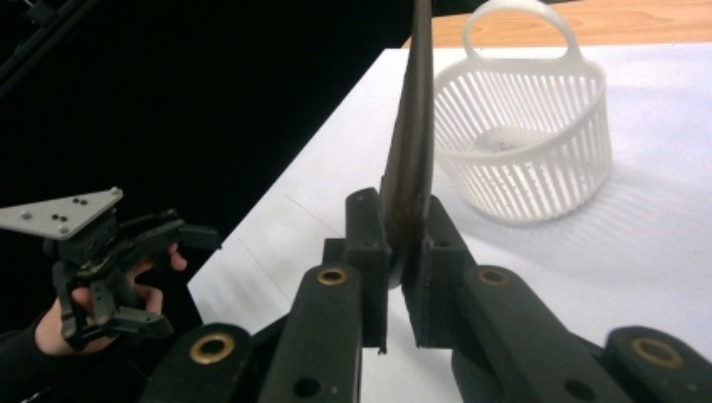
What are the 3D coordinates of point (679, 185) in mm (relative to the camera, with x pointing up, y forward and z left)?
(10, 245, -219)

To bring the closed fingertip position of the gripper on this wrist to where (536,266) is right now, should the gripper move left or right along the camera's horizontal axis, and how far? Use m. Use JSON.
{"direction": "right", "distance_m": 0.126}

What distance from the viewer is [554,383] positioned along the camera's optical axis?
4.6cm

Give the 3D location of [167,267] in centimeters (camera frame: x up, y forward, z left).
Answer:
(-6.8, 36.9, 19.1)

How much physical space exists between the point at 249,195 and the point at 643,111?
107.8cm

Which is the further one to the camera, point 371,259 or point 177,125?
point 177,125

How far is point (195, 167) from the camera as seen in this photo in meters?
1.078

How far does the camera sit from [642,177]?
10.31 inches

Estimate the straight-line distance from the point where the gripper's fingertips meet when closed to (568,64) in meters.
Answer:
0.208

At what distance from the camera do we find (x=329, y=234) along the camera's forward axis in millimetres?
434

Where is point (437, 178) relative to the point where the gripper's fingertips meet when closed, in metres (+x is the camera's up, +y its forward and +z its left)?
(0.030, 0.270, -0.077)

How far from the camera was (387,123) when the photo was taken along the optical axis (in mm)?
494

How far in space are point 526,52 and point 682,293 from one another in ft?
0.974

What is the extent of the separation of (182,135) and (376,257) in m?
1.098

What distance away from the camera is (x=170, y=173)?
104.4 cm

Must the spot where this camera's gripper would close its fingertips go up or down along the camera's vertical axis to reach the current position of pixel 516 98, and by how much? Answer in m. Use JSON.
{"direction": "up", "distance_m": 0.093}

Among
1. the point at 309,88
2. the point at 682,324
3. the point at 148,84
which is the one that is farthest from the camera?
the point at 309,88

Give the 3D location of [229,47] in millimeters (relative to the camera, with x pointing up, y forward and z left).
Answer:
(436, 1034, 359)

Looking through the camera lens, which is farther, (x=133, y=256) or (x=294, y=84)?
(x=294, y=84)

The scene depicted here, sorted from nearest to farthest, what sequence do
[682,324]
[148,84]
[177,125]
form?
[682,324] → [148,84] → [177,125]

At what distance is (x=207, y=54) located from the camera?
100.8 cm

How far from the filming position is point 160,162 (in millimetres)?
1022

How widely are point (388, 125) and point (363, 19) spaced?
92.4 cm

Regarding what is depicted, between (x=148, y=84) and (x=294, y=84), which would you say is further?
(x=294, y=84)

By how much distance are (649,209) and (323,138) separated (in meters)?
0.421

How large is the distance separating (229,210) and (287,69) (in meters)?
0.487

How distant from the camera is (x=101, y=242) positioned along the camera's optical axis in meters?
0.326
